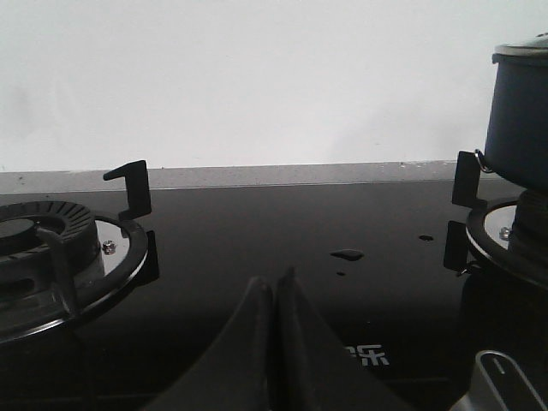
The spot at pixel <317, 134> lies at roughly 55.8cm from the camera.
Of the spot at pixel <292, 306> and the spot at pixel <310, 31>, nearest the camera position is the spot at pixel <292, 306>.
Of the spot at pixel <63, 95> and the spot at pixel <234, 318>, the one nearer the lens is the spot at pixel <234, 318>.
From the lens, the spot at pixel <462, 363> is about 22.0cm away.
